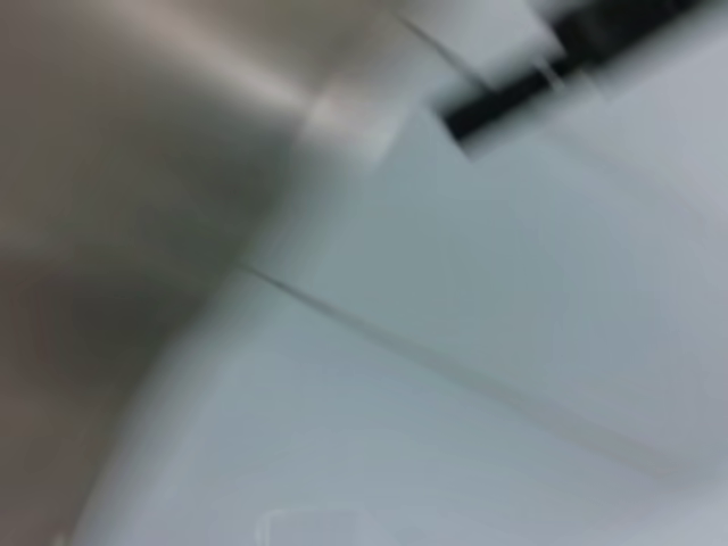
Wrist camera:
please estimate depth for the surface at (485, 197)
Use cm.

Its depth is about 65.2 cm.

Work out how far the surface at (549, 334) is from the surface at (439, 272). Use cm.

Straight line: 13.5 cm.

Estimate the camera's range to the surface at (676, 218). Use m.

0.712 m, roughly.

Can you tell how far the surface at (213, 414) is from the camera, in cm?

About 52.3 cm.

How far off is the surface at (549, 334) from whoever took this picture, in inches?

Somewhere near 26.8 in.

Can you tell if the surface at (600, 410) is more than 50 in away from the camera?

No

